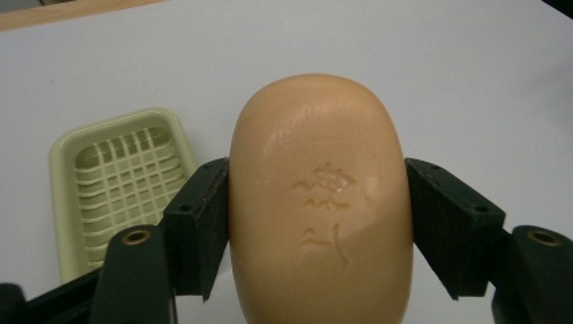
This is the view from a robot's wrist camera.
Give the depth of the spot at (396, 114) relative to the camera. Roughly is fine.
about 0.27 m
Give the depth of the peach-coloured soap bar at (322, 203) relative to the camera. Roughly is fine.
about 0.08 m
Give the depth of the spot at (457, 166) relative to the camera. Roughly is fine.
about 0.25 m
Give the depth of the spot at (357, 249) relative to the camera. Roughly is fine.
about 0.08 m
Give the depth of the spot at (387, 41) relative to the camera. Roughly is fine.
about 0.33 m
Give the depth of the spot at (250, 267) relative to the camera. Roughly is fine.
about 0.08 m
